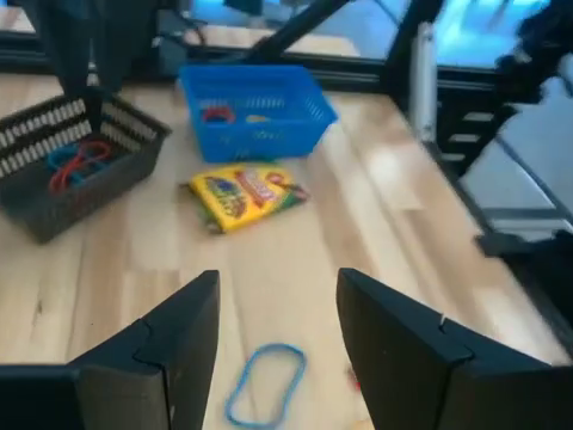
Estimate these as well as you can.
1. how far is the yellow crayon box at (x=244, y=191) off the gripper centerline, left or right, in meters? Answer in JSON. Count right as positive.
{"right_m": -0.015}
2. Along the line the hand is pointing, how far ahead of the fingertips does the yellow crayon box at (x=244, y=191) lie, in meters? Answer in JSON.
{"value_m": 0.269}
